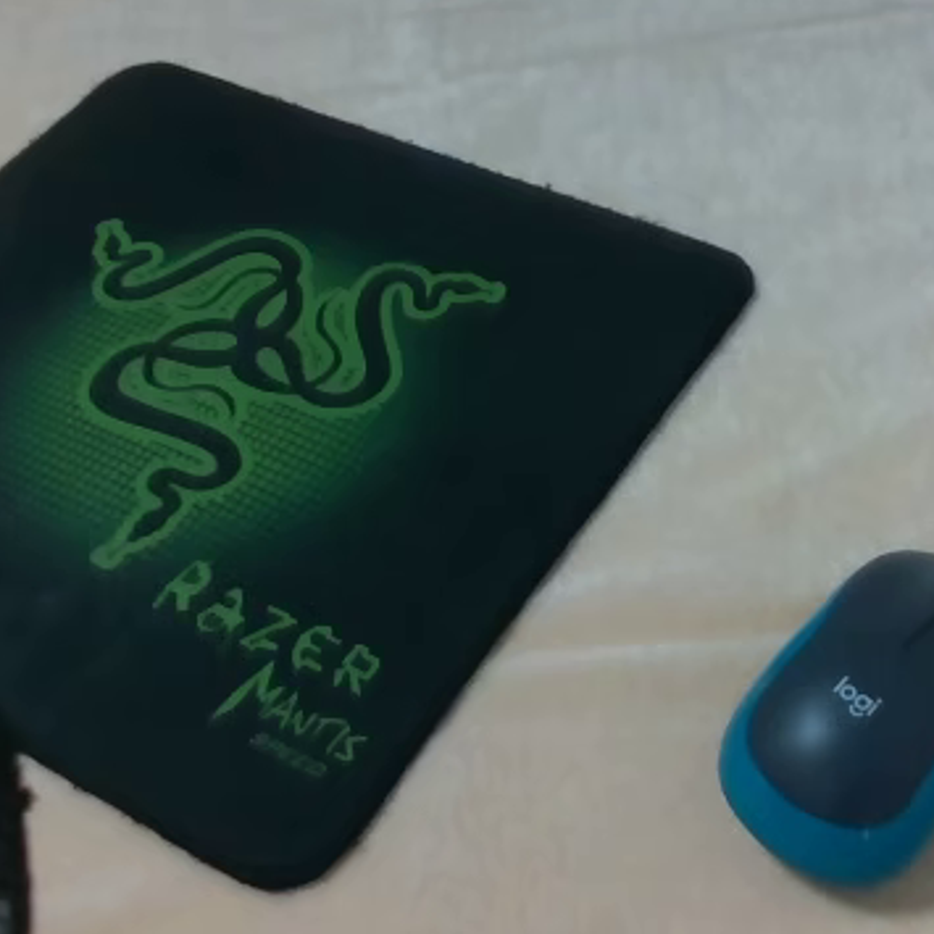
### By how much, and which way, is the mouse at <901, 716> off to the side of the gripper, in centimetres? Tell me briefly.
Around 7.3 centimeters right.

### Does the TCP fall short of the mouse at <901, 716> after 30 centimeters along its heading? Yes or no?
No.

